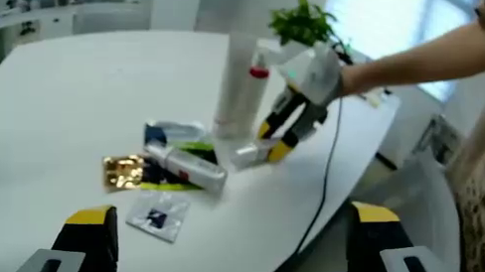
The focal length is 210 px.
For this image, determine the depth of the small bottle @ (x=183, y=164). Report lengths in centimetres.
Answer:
27
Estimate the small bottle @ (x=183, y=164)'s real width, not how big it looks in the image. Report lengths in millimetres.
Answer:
36
